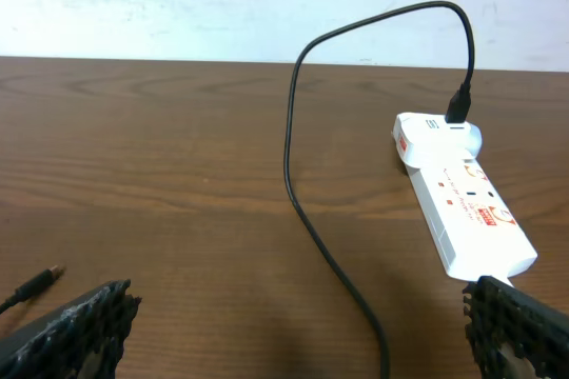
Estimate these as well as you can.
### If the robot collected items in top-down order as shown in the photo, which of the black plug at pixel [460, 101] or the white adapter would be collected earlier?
the black plug

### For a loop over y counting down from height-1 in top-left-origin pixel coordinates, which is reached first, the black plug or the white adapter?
the white adapter

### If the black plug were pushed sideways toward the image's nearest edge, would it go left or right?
right

